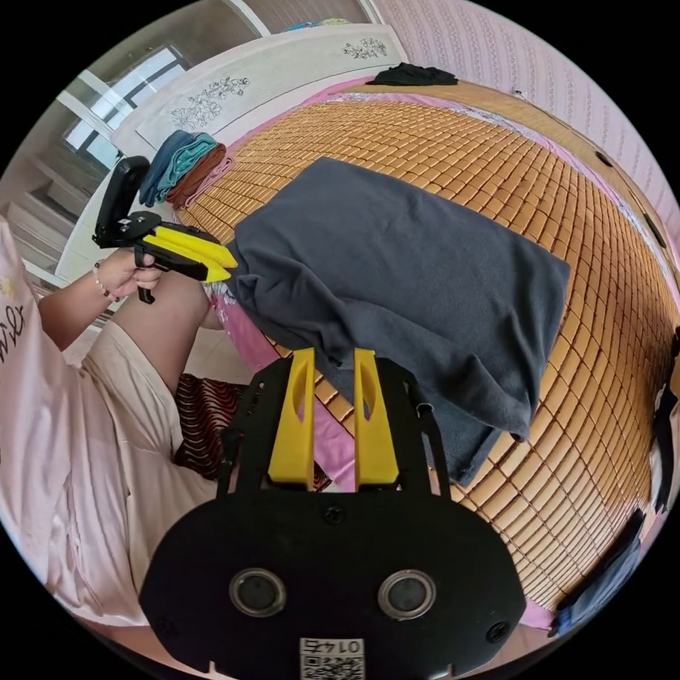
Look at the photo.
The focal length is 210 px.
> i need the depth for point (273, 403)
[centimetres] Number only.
8
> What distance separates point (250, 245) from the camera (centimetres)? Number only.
28
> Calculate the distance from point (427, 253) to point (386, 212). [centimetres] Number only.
9
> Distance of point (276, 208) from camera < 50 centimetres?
yes
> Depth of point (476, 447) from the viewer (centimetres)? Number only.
14
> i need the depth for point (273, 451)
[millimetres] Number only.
63
